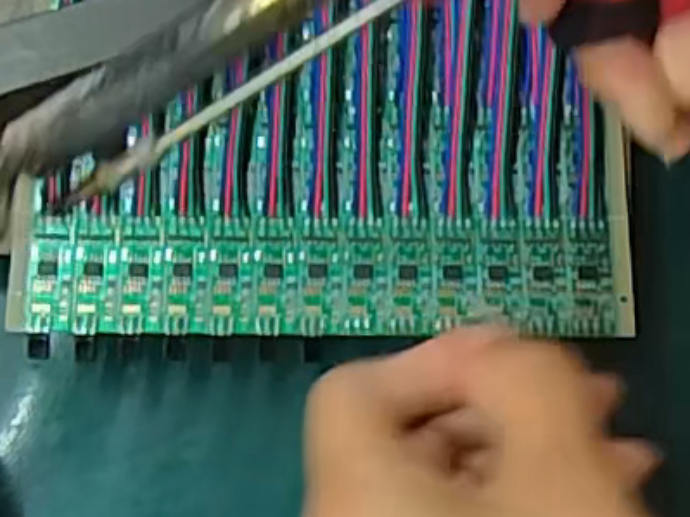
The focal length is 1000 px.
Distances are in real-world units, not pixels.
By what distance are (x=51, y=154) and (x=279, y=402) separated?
119 millimetres

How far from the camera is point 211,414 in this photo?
0.292 meters

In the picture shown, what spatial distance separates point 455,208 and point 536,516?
0.348 feet

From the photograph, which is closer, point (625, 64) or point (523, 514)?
point (523, 514)

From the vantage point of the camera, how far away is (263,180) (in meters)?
0.275

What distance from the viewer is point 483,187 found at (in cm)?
27.5

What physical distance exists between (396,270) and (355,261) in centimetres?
1.1

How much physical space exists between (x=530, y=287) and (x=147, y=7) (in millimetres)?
126

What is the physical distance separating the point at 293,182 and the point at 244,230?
1.9cm

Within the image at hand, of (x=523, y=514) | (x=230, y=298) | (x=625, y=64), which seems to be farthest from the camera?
(x=230, y=298)

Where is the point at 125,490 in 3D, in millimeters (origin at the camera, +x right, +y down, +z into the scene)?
(-63, 66, 286)

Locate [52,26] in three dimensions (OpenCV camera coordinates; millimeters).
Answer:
(-77, -61, 265)

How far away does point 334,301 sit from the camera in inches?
10.51

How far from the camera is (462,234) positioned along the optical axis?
0.272 m

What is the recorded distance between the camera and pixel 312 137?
0.908ft

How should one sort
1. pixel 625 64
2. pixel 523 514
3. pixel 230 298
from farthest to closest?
pixel 230 298
pixel 625 64
pixel 523 514

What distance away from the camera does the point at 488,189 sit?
27.5 cm

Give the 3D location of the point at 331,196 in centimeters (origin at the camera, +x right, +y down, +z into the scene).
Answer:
(-0.4, -1.7, 27.5)

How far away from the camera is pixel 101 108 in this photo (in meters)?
0.196

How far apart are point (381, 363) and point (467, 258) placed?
5.4 cm

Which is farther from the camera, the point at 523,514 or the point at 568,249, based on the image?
the point at 568,249

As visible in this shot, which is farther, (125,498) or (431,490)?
(125,498)

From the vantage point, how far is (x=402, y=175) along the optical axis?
276 millimetres
